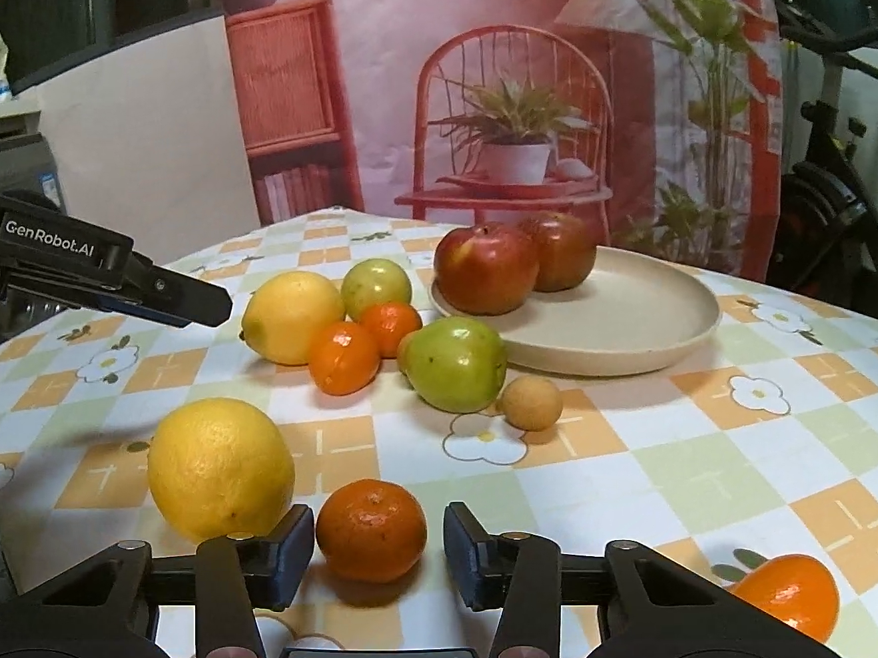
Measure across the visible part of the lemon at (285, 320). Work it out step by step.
Real size ≈ 5.9 cm
Endpoints: (259, 354), (322, 275)
Size in pixels = √((322 - 259)² + (354 - 275)²) = 101 px
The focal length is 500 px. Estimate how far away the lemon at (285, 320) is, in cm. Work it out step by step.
Depth = focal length × real size / size in pixels = 500 × 5.9 / 101 = 29.2 cm
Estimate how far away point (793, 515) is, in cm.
14.5
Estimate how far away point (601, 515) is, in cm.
17.0
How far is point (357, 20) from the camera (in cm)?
72.2
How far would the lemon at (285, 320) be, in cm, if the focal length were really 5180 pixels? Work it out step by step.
Depth = focal length × real size / size in pixels = 5180 × 5.9 / 101 = 302.6 cm
